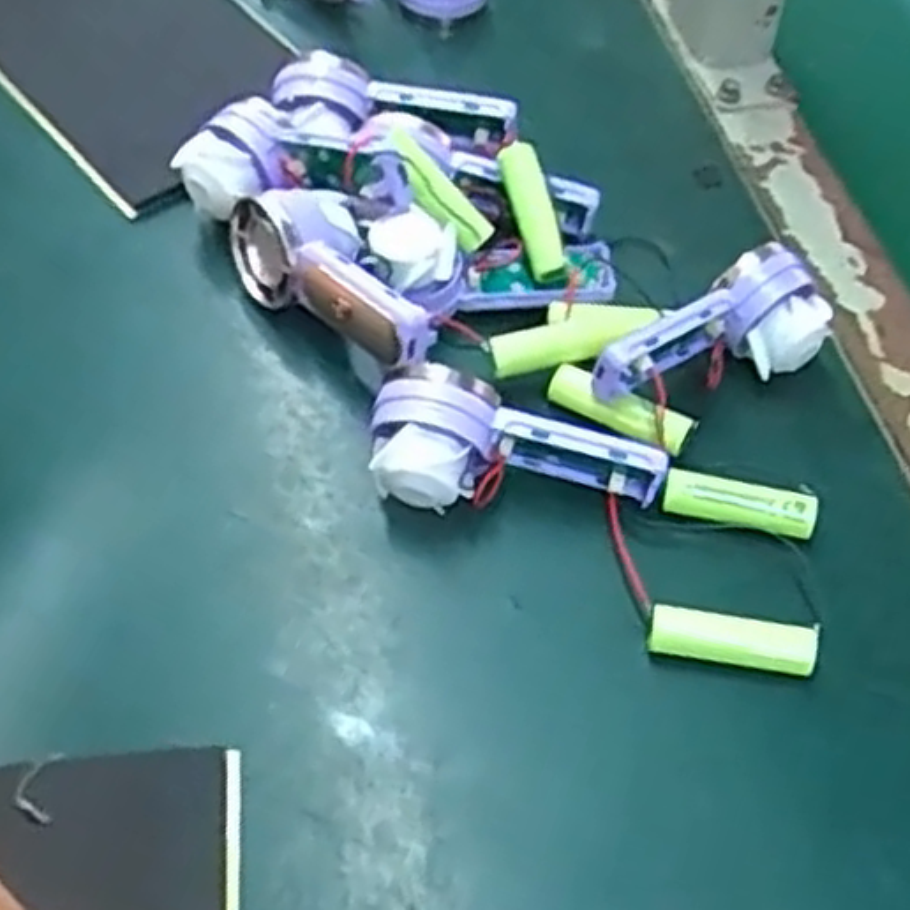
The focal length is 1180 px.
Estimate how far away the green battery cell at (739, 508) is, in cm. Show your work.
Edges: (663, 489), (816, 520)
True size ~ 5.2 cm
Size in pixels = sqrt((816 - 663)**2 + (520 - 489)**2) = 156 px
Distance = focal length * true size / size in pixels = 1180 * 5.2 / 156 = 39.3 cm
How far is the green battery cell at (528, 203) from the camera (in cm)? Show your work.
Edges: (512, 143), (553, 278)
True size ~ 5.1 cm
Size in pixels = sqrt((553 - 512)**2 + (278 - 143)**2) = 141 px
Distance = focal length * true size / size in pixels = 1180 * 5.1 / 141 = 42.7 cm
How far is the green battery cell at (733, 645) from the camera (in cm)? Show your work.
Edges: (649, 627), (818, 654)
True size ~ 5.2 cm
Size in pixels = sqrt((818 - 649)**2 + (654 - 627)**2) = 171 px
Distance = focal length * true size / size in pixels = 1180 * 5.2 / 171 = 35.9 cm
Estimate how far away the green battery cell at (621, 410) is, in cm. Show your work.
Edges: (550, 378), (687, 440)
True size ~ 5.1 cm
Size in pixels = sqrt((687 - 550)**2 + (440 - 378)**2) = 150 px
Distance = focal length * true size / size in pixels = 1180 * 5.1 / 150 = 40.1 cm
